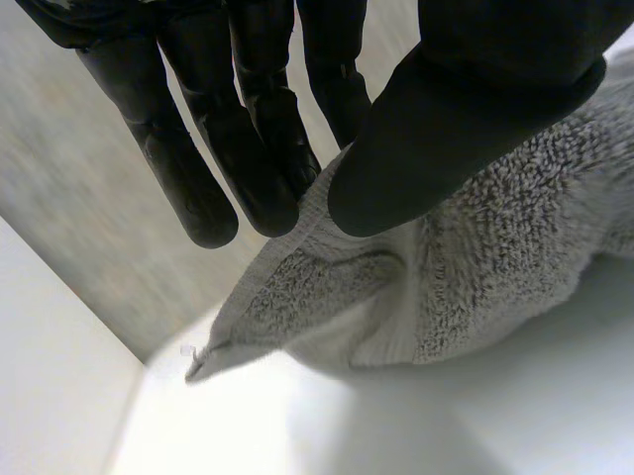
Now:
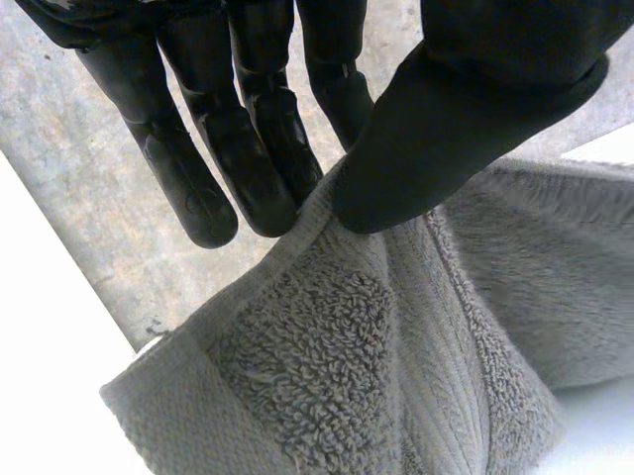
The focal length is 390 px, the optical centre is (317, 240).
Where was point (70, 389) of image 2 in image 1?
[72, 400]
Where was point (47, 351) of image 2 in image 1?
[39, 364]
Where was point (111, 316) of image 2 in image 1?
[112, 333]
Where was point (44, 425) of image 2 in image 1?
[44, 435]
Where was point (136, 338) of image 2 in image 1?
[142, 349]
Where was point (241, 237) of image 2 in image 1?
hidden
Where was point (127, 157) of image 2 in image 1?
[94, 164]
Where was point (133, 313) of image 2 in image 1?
[133, 324]
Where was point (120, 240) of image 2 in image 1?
[105, 251]
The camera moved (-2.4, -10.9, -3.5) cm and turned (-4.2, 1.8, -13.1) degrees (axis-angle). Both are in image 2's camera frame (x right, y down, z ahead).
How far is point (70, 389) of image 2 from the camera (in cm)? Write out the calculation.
Same point in image 1: (72, 400)
Lens distortion: small
Corrected for the turn = (72, 400) rotated by (4.2, -1.8, 13.1) degrees = (33, 310)
Shift in y = 310 - 389 = -79 px
Pixels from centre = 310 - 240 = 70 px
Depth = (focal length × move down - pixels from centre × move ahead) / shift = (390 × (-10.9) - 70 × (-3.5)) / (-79) = (-4251 - (-245)) / (-79) = -4006 / (-79) = 50.7 cm
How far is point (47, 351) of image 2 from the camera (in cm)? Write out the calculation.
Same point in image 1: (39, 364)
Lens distortion: small
Corrected for the turn = (39, 364) rotated by (4.2, -1.8, 13.1) degrees = (6, 268)
Shift in y = 268 - 351 = -83 px
Pixels from centre = 268 - 240 = 28 px
Depth = (focal length × move down - pixels from centre × move ahead) / shift = (390 × (-10.9) - 28 × (-3.5)) / (-83) = (-4251 - (-98)) / (-83) = -4153 / (-83) = 50.0 cm
